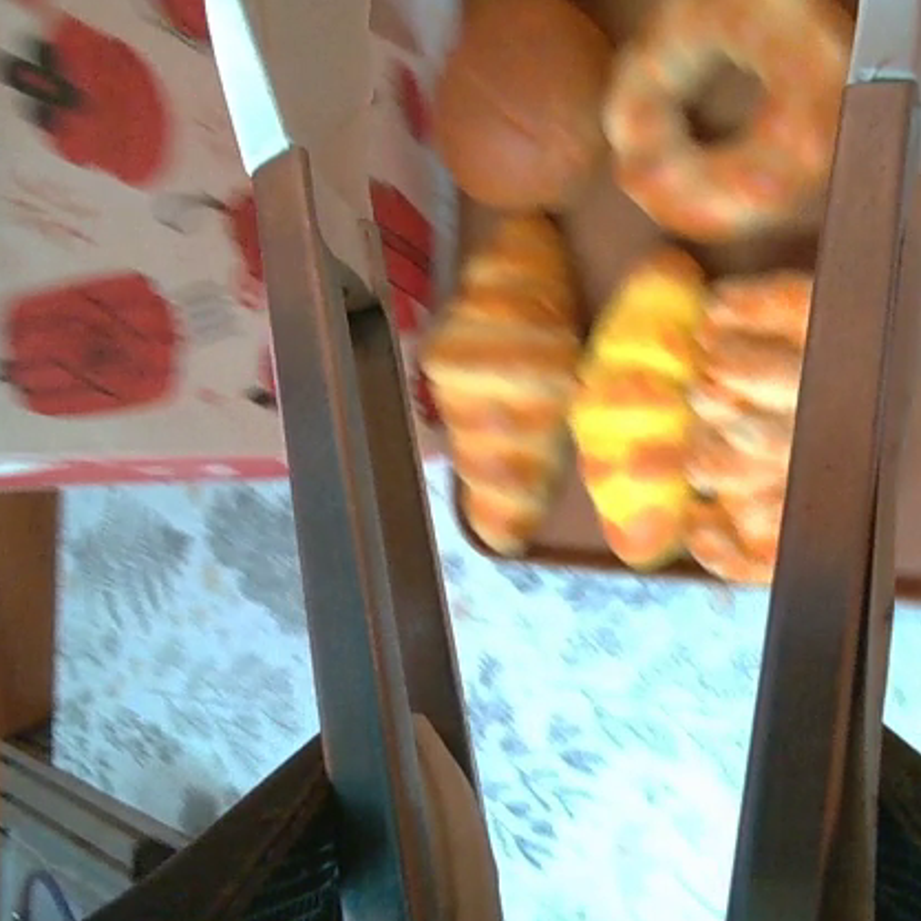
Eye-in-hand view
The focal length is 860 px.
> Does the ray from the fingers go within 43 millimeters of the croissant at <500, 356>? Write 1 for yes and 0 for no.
0
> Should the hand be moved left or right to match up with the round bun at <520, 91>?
left
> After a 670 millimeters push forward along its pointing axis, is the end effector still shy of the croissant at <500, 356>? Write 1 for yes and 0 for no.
0
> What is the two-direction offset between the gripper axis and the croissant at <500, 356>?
left: 37 millimeters, down: 55 millimeters
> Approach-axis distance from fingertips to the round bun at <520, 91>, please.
317 millimeters
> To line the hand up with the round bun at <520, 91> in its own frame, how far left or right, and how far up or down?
left: 28 millimeters, up: 47 millimeters
